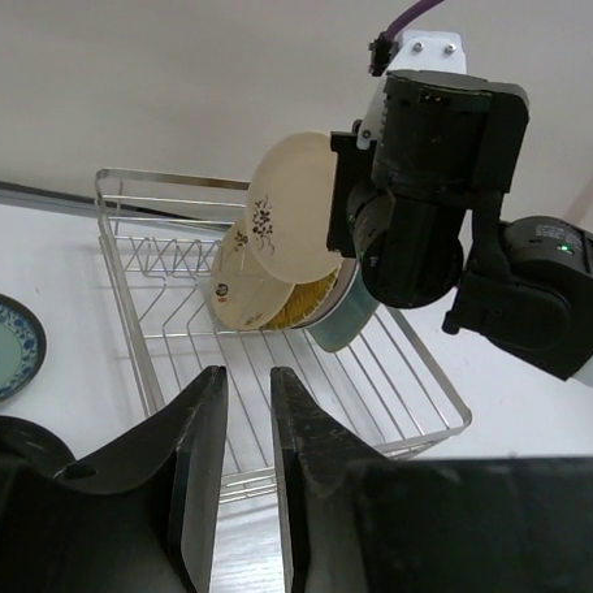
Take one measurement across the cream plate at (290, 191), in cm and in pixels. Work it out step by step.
Physical span ≈ 14.8 cm
Edge pixels: (288, 136), (295, 282)
Span in the image = √((295 − 288)² + (282 − 136)²) = 146 px
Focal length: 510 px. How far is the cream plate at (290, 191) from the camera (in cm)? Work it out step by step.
Distance from the camera = focal length × physical span ÷ span in the image = 510 × 14.8 ÷ 146 = 51.7 cm
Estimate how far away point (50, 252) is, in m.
0.612
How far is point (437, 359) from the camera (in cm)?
73.5
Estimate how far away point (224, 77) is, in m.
0.634
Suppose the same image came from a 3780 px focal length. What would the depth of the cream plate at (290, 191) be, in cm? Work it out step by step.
Distance from the camera = focal length × physical span ÷ span in the image = 3780 × 14.8 ÷ 146 = 383.2 cm
